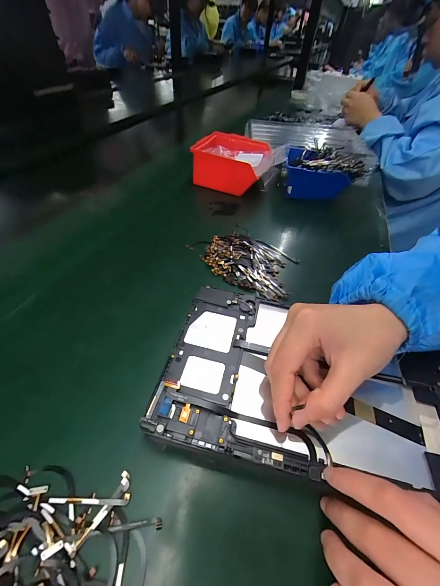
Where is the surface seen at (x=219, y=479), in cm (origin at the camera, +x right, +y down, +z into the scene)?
(0.0, 13.9, 19.7)

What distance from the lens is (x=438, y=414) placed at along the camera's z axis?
0.677 ft

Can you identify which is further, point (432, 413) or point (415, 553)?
point (432, 413)

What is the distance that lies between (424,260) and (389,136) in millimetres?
525

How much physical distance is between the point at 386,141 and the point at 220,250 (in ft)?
1.727

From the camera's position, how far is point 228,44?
4.418ft

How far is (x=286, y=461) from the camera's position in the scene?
6.99 inches

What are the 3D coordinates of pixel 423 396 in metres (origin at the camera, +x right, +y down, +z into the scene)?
(0.167, 0.084, 0.216)

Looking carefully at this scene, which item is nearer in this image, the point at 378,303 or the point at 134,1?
the point at 378,303

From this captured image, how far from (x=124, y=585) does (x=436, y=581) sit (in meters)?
0.157

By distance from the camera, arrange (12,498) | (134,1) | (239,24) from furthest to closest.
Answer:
1. (239,24)
2. (134,1)
3. (12,498)

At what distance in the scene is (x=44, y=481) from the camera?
0.587 ft

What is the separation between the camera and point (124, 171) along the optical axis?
134.0 cm

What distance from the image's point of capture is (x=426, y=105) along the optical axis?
1.849 ft

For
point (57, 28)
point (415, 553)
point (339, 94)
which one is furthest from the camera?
point (57, 28)

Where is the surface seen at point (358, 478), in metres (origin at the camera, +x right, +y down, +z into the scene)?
(0.081, 0.108, 0.154)

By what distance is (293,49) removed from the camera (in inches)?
53.77

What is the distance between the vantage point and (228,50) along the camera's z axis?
4.366 feet

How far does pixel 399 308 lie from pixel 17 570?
0.959ft

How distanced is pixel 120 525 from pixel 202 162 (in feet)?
1.553

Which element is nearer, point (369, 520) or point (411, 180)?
point (369, 520)

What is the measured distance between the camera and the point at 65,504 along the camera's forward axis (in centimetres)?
17.0

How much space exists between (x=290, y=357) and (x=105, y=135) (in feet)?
3.511
